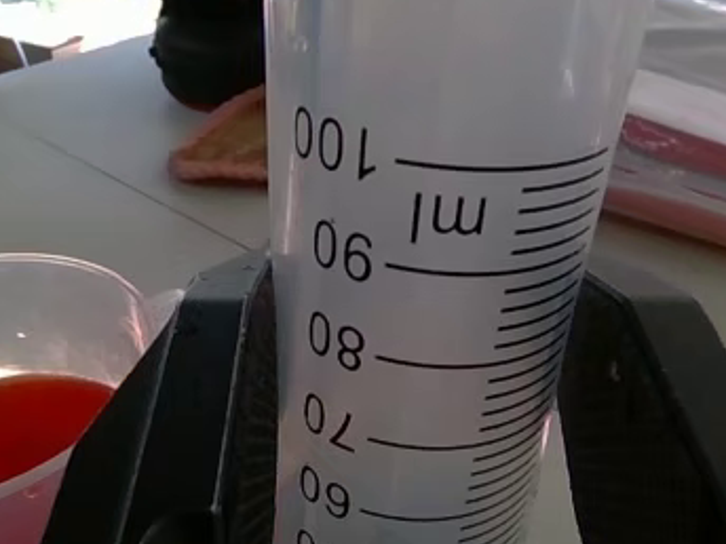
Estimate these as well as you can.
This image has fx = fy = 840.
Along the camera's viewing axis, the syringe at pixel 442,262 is 0.075 m out.
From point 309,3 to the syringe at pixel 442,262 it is 0.026 m.
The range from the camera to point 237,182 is 0.503 m.
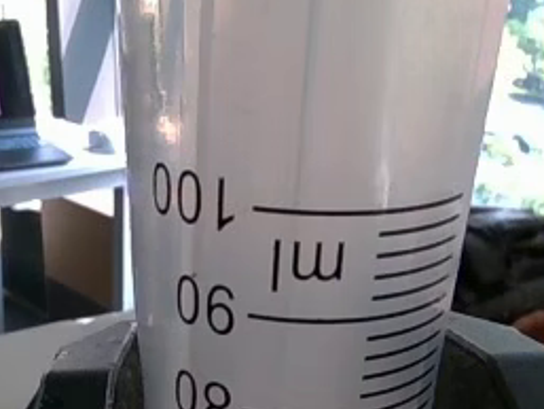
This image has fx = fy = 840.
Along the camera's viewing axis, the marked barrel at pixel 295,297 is 0.073 m out.
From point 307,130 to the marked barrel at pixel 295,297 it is 0.014 m.
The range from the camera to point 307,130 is 0.070 m.
